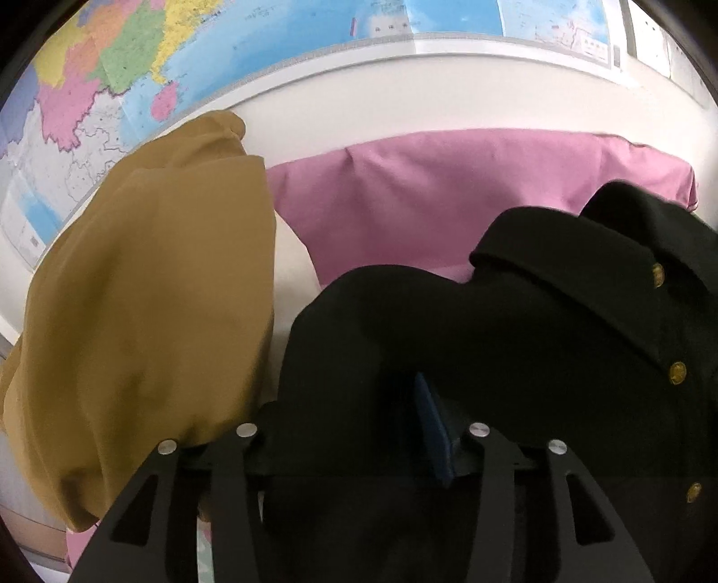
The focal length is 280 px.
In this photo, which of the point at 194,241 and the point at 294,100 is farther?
the point at 294,100

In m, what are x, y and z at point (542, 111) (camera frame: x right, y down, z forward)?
(0.170, -0.181, 0.165)

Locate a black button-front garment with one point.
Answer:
[539, 323]

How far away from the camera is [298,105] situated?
0.574ft

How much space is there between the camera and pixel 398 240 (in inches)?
9.86

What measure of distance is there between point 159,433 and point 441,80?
275mm

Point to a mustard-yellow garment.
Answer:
[148,323]

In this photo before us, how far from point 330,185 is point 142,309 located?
18.9 cm

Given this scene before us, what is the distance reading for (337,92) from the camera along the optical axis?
169 mm

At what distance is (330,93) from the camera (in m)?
0.169

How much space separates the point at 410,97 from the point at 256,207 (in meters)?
0.160

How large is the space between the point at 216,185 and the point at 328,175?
0.132 meters

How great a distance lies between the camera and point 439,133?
19.2 cm

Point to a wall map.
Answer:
[225, 58]

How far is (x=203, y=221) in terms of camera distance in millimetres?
94

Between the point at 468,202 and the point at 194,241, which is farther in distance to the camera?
the point at 468,202

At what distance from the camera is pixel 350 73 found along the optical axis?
156 mm

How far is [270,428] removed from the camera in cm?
8.1

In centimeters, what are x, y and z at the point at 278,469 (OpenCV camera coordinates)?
(-2.3, 4.8, 6.8)
